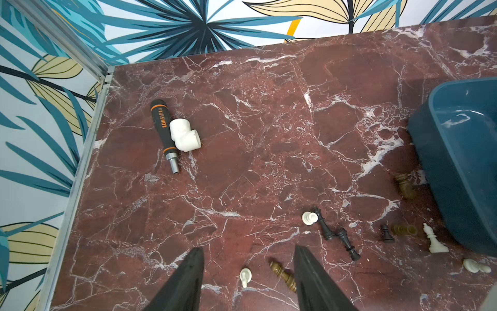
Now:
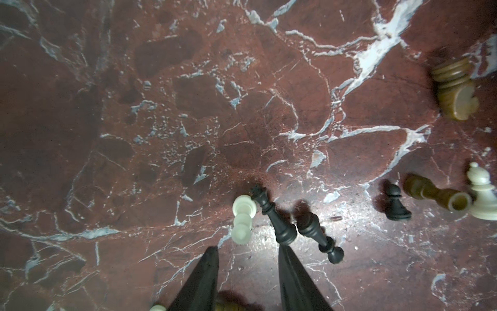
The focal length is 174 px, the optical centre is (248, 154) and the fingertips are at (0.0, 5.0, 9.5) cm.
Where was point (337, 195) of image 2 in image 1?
[356, 225]
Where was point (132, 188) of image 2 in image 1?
[254, 195]
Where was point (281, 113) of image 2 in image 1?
[329, 179]
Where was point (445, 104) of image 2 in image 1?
[402, 191]
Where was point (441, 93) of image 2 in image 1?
[400, 186]
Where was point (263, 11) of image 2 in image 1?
[324, 142]
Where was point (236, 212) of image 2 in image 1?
[305, 219]
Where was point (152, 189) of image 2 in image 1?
[263, 198]
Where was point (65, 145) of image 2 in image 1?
[231, 170]
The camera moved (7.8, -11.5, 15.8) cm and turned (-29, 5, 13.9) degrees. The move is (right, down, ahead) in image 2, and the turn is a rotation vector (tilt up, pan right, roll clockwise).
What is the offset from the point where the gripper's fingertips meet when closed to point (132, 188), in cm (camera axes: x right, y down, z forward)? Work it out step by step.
In image 1: (254, 195)
Lens distortion: small
Without the rotation = (254, 195) rotated by (29, -5, -13.9) degrees = (237, 105)
Shift in x = 237 - 132 = 105 px
Pixels from centre = 237 - 248 = -11 px
Depth = (focal length * move right - pixels from centre * move ahead) / shift = (174 * 7.8 - (-11) * 15.8) / 105 = (1357.2 - (-173.8)) / 105 = 1531 / 105 = 14.6 cm
Right of the camera ≈ -9.7 cm
Down from the camera ≈ 2.7 cm
Offset = (right, down, depth) - fingertips = (-9.7, 2.7, 14.6) - (0.0, 5.0, 9.5) = (-9.7, -2.3, 5.1) cm
Between the fingers? no
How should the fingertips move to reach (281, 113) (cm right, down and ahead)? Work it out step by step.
In image 1: (329, 179)
Lens distortion: small, but non-square pixels can throw off triangulation
Depth ≈ 13.2 cm
Right of the camera ≈ 2.5 cm
Down from the camera ≈ -2.9 cm
Offset = (right, down, depth) - fingertips = (2.5, -2.9, 13.2) - (0.0, 5.0, 9.5) = (2.5, -7.9, 3.7) cm
Between the fingers? no
